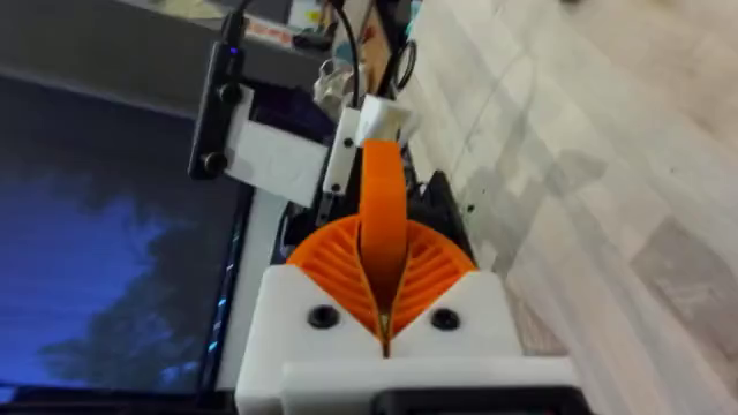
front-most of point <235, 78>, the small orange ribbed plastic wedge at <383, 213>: the small orange ribbed plastic wedge at <383, 213>
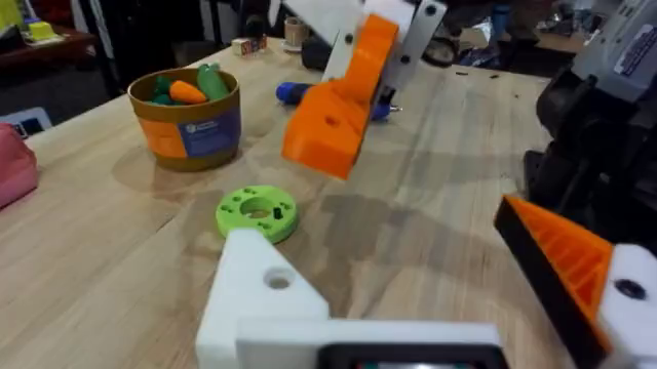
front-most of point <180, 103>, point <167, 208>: point <167, 208>
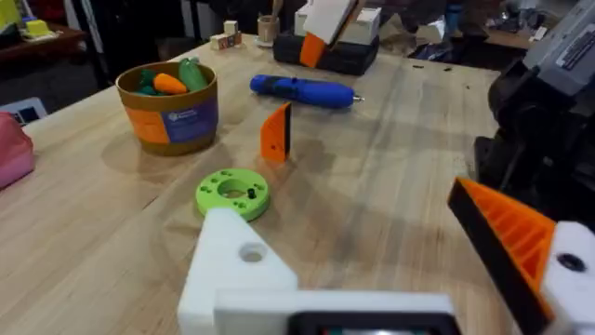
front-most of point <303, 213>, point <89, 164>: point <303, 213>
